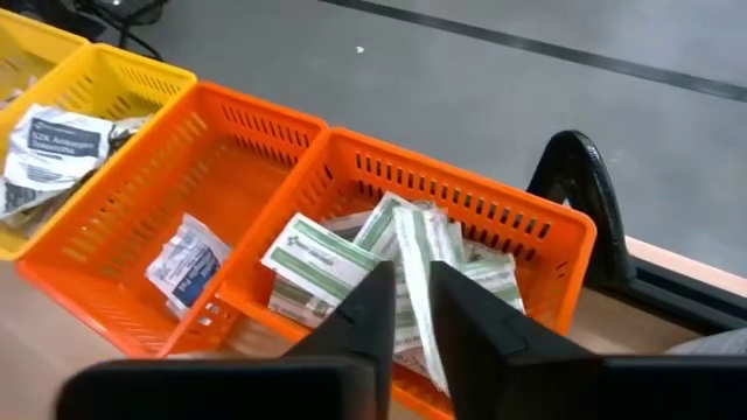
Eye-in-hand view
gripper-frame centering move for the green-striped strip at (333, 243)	36 mm left, 33 mm down
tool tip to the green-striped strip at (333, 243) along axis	90 mm
